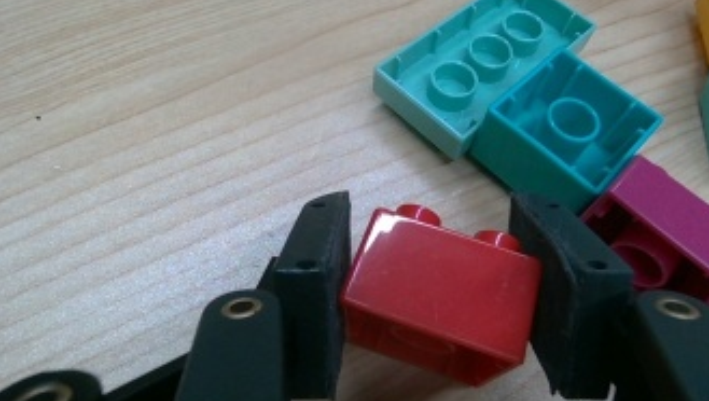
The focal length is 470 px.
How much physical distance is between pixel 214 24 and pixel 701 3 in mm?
163

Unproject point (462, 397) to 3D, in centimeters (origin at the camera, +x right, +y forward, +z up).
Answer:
(2.4, 10.0, -4.3)

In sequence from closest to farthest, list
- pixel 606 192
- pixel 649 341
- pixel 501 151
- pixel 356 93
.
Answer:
pixel 649 341
pixel 606 192
pixel 501 151
pixel 356 93

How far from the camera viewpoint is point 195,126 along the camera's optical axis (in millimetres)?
131

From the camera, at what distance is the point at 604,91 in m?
0.115

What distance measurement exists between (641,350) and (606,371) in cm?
1.2

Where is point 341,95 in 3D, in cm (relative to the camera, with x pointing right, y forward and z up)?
(-0.4, 13.8, 3.1)

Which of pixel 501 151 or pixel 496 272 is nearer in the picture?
pixel 496 272

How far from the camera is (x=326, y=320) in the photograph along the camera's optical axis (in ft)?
0.238

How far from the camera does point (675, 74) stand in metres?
0.148

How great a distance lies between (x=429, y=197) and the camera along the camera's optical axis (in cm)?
12.3

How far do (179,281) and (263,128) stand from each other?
4.7 centimetres

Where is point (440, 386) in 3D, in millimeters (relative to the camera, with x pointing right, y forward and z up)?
(19, 101, -41)

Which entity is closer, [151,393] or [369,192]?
[151,393]

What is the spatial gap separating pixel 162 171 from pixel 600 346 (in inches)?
4.23

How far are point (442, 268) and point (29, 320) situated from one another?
92mm

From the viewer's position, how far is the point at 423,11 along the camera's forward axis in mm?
156

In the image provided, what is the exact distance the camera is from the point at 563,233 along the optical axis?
3.01 inches

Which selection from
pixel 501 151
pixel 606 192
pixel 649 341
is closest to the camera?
pixel 649 341

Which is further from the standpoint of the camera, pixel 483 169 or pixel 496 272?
pixel 483 169

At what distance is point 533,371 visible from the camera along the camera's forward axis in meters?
0.103

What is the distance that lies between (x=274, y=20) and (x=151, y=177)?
0.211 ft

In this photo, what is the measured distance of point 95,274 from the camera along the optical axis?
0.111 meters
